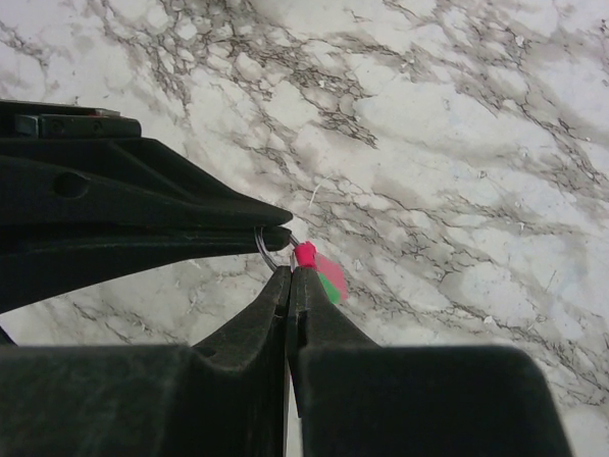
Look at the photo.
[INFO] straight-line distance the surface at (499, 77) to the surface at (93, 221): 0.400 metres
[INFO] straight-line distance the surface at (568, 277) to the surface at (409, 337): 0.148 metres
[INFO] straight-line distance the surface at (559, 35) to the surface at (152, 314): 0.489 metres
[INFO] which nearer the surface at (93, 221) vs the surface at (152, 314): the surface at (93, 221)
